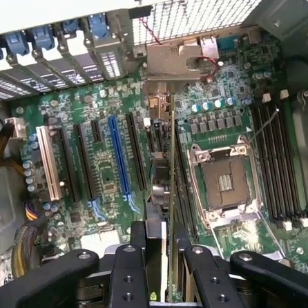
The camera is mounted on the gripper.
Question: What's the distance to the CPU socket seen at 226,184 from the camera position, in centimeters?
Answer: Roughly 32.5 centimeters.

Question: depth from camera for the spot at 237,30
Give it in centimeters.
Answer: Roughly 29.6 centimeters from the viewpoint.

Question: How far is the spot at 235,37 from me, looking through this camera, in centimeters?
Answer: It's roughly 31.1 centimeters from the lens.

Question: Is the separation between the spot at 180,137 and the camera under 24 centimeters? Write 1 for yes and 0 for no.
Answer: 0

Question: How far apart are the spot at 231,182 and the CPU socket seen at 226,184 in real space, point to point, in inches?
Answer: Looks like 0.2 inches.

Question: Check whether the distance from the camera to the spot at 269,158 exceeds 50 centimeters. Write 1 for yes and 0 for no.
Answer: 0

